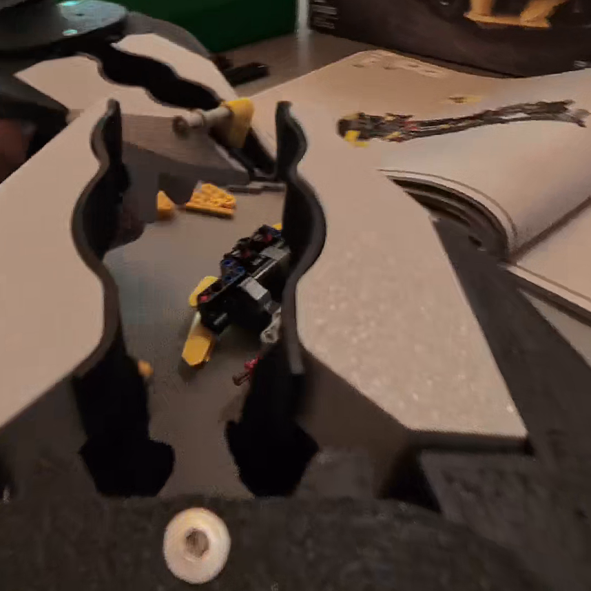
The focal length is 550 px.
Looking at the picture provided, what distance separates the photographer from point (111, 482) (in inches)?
8.85

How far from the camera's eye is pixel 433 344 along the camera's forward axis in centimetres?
8.0

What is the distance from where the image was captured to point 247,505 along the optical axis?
2.30 inches

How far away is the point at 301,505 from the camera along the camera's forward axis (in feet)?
0.20

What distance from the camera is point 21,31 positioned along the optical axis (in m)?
0.20

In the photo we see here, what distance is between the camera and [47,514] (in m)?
0.06

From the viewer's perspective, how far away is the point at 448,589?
5.7cm

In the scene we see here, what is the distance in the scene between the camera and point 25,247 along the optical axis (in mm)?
83
